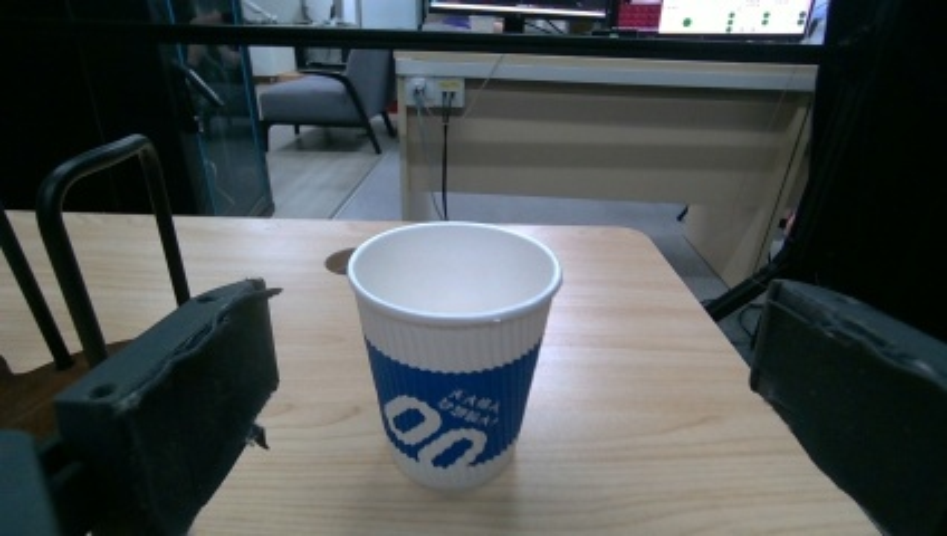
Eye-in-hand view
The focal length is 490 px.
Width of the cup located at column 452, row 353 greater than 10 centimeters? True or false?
false
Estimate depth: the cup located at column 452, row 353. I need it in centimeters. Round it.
Roughly 16 centimeters.
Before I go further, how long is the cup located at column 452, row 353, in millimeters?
It's about 108 millimeters long.
